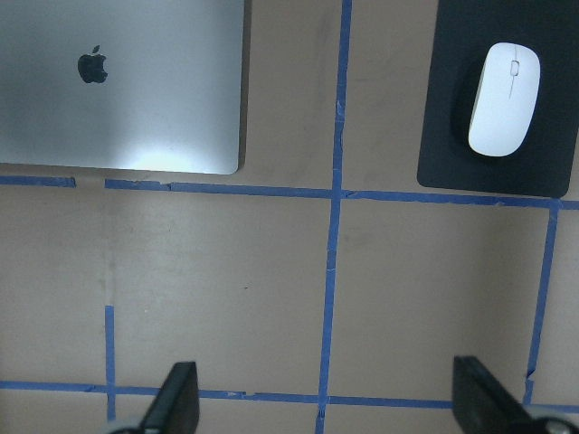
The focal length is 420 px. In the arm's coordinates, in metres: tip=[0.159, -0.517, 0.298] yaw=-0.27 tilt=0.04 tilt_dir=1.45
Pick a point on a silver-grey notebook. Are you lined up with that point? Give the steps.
Silver-grey notebook: at (113, 83)
Where the gripper would land: (304, 248)
Offset right in the picture ≈ -0.193 m
Offset up in the picture ≈ 0.179 m
Picture right, in the arm's axes = (cos(yaw), sin(yaw)) = (cos(-0.27), sin(-0.27)) = (0.964, -0.267)
Picture up, in the arm's axes = (-sin(yaw), cos(yaw)) = (0.267, 0.964)
Move = offset right * picture right + offset up * picture up = -0.193 * (0.964, -0.267) + 0.179 * (0.267, 0.964) = (-0.138, 0.224) m
Goal = tip + move = (0.159, -0.517) + (-0.138, 0.224) = (0.021, -0.293) m
Distance to move = sqrt((-0.138)^2 + 0.224^2) = 0.263 m
Lined up (within 0.02 m)? 0.263 >= 0.02, so no
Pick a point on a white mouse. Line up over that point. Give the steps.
White mouse: at (503, 108)
Where the gripper would land: (304, 248)
Offset right in the picture ≈ 0.200 m
Offset up in the picture ≈ 0.140 m
Picture right, in the arm's axes = (cos(yaw), sin(yaw)) = (cos(-0.27), sin(-0.27)) = (0.964, -0.267)
Picture up, in the arm's axes = (-sin(yaw), cos(yaw)) = (0.267, 0.964)
Move = offset right * picture right + offset up * picture up = 0.200 * (0.964, -0.267) + 0.140 * (0.267, 0.964) = (0.230, 0.082) m
Goal = tip + move = (0.159, -0.517) + (0.230, 0.082) = (0.389, -0.435) m
Distance to move = sqrt(0.230^2 + 0.082^2) = 0.244 m
Already lined up (within 0.02 m)? 0.244 >= 0.02, so no
